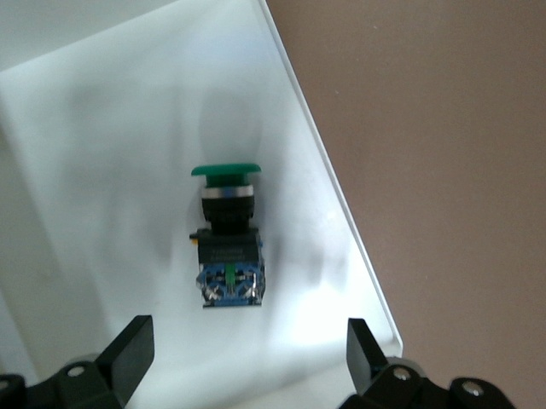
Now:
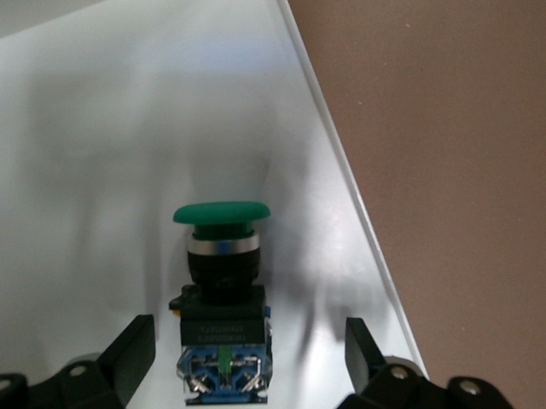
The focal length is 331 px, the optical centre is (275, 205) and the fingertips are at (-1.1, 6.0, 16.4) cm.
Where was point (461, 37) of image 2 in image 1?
[420, 36]
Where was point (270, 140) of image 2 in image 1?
[260, 119]
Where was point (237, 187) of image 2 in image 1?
[236, 154]
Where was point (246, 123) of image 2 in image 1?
[242, 106]
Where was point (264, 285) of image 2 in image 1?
[258, 228]
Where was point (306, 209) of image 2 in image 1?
[289, 171]
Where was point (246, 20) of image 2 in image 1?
[239, 29]
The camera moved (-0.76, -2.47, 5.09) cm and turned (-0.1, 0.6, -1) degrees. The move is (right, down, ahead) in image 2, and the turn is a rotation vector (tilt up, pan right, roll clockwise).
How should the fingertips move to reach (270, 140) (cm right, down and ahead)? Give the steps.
In image 1: (260, 119)
Lens distortion: small
With the camera's turn undone = (260, 119) rotated by (0.1, -0.6, 1) degrees = (258, 118)
Disparity in y = 118 - 140 = -22 px
Pixels from centre = 118 - 205 = -87 px
Depth = (focal length · move down - pixels from centre · move ahead) / disparity = (331 · (-2.47) - (-87) · 5.09) / (-22) = (-817.57 - (-442.83)) / (-22) = -374.74 / (-22) = 17.0 cm
Right of the camera = (x - centre x) · depth / focal length = (270 - 275) · 17.0 / 331 = -0.3 cm
Down from the camera = (y - centre y) · depth / focal length = (140 - 205) · 17.0 / 331 = -3.3 cm
Offset = (right, down, depth) - fingertips = (-0.3, -3.3, 17.0) - (-1.1, 6.0, 16.4) = (0.8, -9.3, 0.6) cm
Would closing now pinch that exact spot? no
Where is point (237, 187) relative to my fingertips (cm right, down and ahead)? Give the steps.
In image 1: (236, 154)
Lens distortion: small
With the camera's turn undone = (236, 154) rotated by (0.1, -0.6, 1) degrees = (233, 153)
Disparity in y = 153 - 187 = -34 px
Pixels from centre = 153 - 205 = -52 px
Depth = (focal length · move down - pixels from centre · move ahead) / disparity = (331 · (-2.47) - (-52) · 5.09) / (-34) = (-817.57 - (-264.68)) / (-34) = -552.89 / (-34) = 16.3 cm
Right of the camera = (x - centre x) · depth / focal length = (237 - 275) · 16.3 / 331 = -1.9 cm
Down from the camera = (y - centre y) · depth / focal length = (187 - 205) · 16.3 / 331 = -0.9 cm
Offset = (right, down, depth) - fingertips = (-1.9, -0.9, 16.3) - (-1.1, 6.0, 16.4) = (-0.8, -6.9, -0.1) cm
Would closing now pinch that exact spot? no
